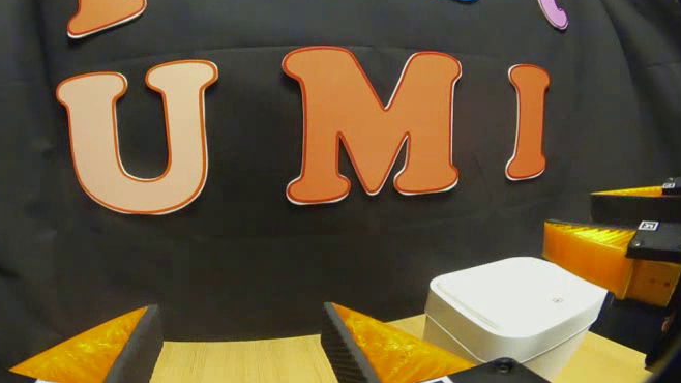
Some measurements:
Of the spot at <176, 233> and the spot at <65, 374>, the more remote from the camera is the spot at <176, 233>.
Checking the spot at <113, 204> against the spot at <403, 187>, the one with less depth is the spot at <113, 204>.
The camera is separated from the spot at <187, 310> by 0.535 m.
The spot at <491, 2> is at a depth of 0.579 m.
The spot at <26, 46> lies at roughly 0.358 m from the camera.
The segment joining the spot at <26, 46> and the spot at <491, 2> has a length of 0.994 m.
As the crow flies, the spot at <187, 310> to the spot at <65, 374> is 0.541 m.
